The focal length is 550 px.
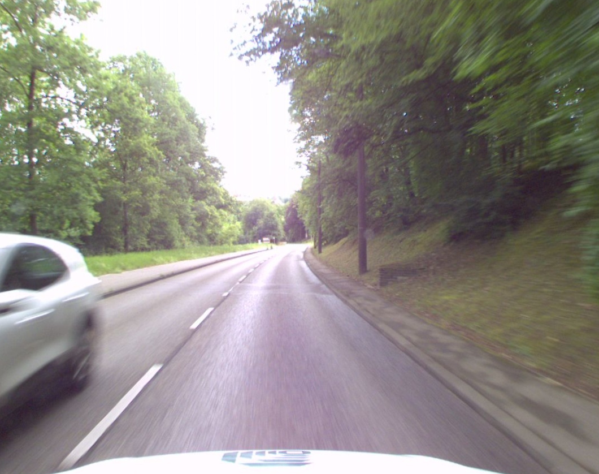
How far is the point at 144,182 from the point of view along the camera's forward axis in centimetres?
4369

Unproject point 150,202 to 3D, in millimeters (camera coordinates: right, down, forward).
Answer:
(-12312, -2788, 43801)

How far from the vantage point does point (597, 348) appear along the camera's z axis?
6.16 metres

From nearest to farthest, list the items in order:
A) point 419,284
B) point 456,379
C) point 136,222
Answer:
point 456,379 → point 419,284 → point 136,222

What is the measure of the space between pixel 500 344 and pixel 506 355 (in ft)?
1.79

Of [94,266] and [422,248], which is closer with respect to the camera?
[94,266]

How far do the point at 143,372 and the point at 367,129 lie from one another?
33.8 feet

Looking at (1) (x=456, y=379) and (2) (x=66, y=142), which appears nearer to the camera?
(1) (x=456, y=379)

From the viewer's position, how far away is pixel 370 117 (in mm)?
15037

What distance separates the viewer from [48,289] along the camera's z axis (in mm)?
4590

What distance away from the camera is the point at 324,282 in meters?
20.1

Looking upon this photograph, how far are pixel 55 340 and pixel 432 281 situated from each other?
34.9 ft

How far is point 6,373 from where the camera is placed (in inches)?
156

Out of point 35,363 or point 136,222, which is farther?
point 136,222

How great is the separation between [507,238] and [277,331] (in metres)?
6.19

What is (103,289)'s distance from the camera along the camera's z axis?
6.27 metres

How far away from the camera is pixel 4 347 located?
151 inches

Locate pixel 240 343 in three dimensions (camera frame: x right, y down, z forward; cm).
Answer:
(-95, 162, 841)

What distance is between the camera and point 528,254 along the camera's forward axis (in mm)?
11141

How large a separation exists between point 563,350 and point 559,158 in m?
2.41

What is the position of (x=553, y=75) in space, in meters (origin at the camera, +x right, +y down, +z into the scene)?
(2.17, -1.38, 4.95)

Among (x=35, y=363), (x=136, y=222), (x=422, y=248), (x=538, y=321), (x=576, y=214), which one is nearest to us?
(x=35, y=363)

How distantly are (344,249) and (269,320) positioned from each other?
1131 inches
